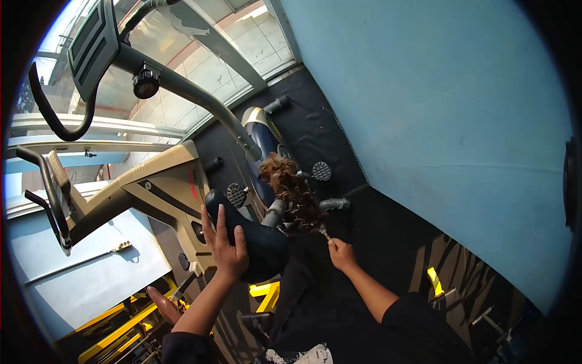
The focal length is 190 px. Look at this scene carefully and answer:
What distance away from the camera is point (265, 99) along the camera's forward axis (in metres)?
1.206

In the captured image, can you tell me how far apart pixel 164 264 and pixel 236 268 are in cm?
181.7

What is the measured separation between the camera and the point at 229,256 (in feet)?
1.137

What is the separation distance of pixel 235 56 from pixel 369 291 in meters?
1.311

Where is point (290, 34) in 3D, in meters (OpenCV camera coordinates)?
(-0.012, -0.820, 0.784)

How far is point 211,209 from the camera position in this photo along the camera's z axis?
38.4cm

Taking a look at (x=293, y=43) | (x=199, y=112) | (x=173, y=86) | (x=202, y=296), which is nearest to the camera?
(x=202, y=296)

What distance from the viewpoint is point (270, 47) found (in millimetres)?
1145

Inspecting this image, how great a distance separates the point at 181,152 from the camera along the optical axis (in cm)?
106.1

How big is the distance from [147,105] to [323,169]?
1.970 metres

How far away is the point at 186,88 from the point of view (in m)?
0.447

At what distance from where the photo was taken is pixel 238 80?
1225 millimetres

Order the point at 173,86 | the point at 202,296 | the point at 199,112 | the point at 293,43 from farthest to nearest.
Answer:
the point at 199,112
the point at 293,43
the point at 173,86
the point at 202,296

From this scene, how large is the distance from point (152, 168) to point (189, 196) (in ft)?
1.022

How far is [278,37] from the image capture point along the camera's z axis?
1.111 metres

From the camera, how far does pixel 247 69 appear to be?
37.89 inches

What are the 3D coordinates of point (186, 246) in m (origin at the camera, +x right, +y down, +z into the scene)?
(-0.626, 0.366, 0.929)

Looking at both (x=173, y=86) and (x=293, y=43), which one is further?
(x=293, y=43)

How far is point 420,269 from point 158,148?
2246 millimetres

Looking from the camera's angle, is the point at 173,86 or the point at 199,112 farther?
the point at 199,112

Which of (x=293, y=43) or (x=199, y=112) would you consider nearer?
(x=293, y=43)

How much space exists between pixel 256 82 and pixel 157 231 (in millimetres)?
1785

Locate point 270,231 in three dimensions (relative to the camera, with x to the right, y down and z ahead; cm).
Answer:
(-5.0, 10.8, 42.1)
